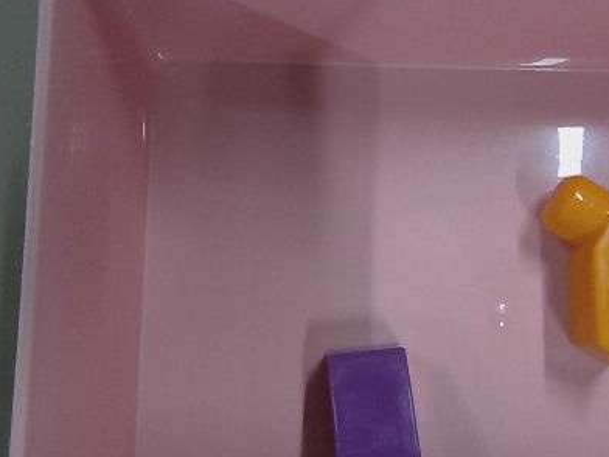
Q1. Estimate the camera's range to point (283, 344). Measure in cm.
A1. About 30.8 centimetres.

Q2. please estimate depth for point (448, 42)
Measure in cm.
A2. About 29.7 centimetres.

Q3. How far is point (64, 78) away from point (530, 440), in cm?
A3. About 22.9 centimetres.

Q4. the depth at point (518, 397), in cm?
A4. About 30.3 centimetres.

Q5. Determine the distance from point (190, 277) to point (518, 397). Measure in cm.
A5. About 14.8 centimetres.

